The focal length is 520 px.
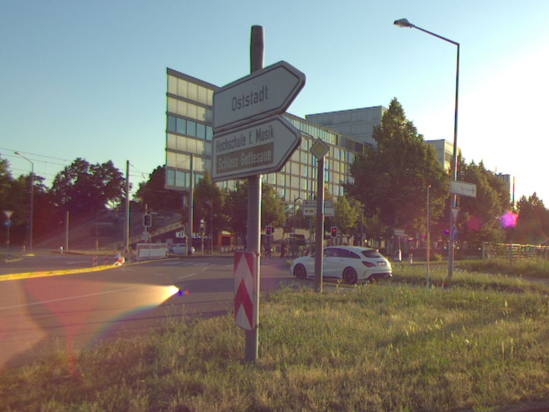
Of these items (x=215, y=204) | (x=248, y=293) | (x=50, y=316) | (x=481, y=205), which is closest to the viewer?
(x=248, y=293)

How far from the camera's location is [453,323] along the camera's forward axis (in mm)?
7511

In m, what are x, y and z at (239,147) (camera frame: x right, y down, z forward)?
(-0.33, -0.56, 5.43)

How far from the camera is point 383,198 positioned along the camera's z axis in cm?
4610

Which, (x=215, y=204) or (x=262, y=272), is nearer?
(x=262, y=272)

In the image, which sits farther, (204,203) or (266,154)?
(204,203)

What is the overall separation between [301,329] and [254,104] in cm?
314

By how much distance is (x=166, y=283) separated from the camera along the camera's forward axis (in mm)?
15411

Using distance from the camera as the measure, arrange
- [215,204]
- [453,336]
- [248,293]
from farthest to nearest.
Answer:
[215,204]
[453,336]
[248,293]

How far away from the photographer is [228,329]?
7.10 metres

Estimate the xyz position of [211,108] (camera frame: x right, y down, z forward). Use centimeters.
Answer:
(-65, -101, 598)

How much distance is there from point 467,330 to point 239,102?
3.89m

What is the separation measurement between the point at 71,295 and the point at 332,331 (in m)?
7.46

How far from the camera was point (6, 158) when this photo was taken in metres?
66.0

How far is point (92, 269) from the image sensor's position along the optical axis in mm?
20181

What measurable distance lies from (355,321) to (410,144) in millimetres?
41068

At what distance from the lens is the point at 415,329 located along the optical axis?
6.85m

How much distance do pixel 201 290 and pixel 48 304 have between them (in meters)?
4.05

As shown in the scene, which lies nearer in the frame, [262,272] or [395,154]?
[262,272]

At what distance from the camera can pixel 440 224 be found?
59.3m

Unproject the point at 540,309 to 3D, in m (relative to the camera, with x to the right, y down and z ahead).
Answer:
(5.01, 1.87, 9.06)

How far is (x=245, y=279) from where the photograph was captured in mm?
5259

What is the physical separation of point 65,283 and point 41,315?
5211 millimetres
